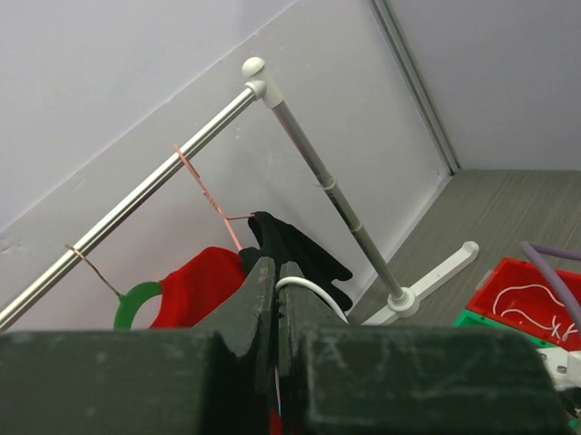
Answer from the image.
> Find the distance between the spot at pixel x=265, y=272 and the camera. Round it.
13cm
> What's the depth of the spot at pixel x=113, y=30 in this frame? Round it.
60cm
> If you measured from the camera, would the spot at pixel x=400, y=229 or the spot at pixel x=160, y=139 be closer?
the spot at pixel x=160, y=139
> I wonder if the spot at pixel x=92, y=189 is further away from the camera than the spot at pixel x=482, y=130. Reply YES or NO.
NO
